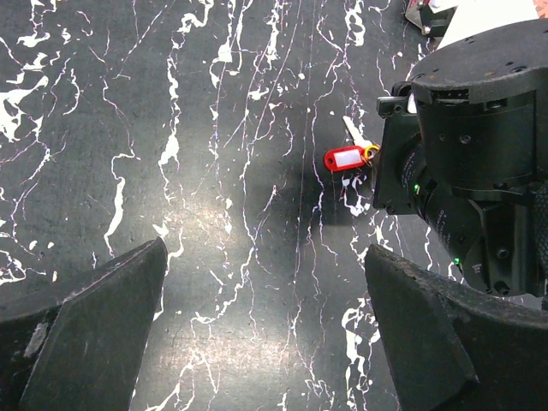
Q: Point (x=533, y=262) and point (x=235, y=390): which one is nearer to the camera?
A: point (x=533, y=262)
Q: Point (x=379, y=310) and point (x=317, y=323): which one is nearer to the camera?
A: point (x=379, y=310)
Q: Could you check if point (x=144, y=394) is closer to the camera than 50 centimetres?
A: yes
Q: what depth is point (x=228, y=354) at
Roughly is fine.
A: about 29 centimetres
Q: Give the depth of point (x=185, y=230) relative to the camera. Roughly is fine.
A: about 29 centimetres
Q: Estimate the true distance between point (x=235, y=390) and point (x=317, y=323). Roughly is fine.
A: about 9 centimetres
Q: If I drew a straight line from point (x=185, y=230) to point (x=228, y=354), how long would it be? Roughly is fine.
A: about 11 centimetres
